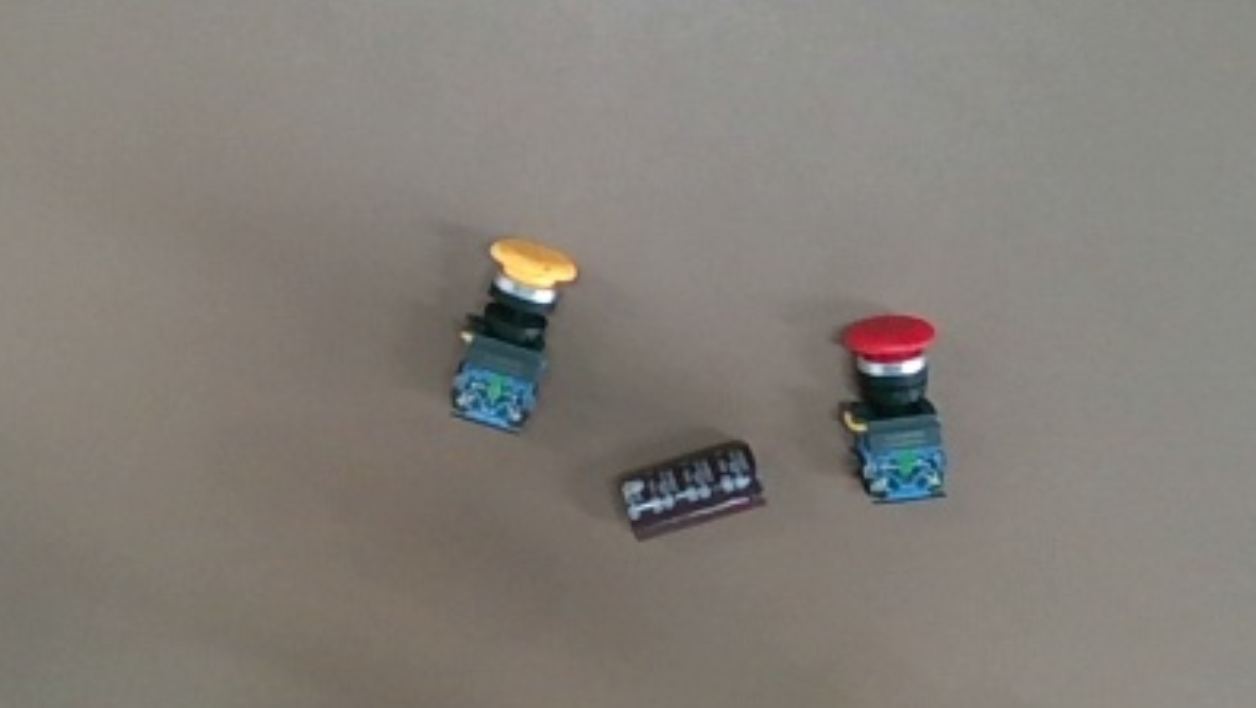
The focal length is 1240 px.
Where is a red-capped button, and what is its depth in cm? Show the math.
Location: (890, 336)
Endpoints: (843, 339), (932, 339)
Apparent size = 932 - 843 = 89 px
Actual size: about 3.7 cm
Distance from the camera = focal length * actual size / apparent size = 1240 * 3.7 / 89 = 51.6 cm
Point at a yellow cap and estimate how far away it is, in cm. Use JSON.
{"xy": [527, 263], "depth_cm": 53.0}
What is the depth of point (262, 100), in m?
0.55
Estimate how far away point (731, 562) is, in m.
0.58
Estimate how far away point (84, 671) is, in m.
0.62
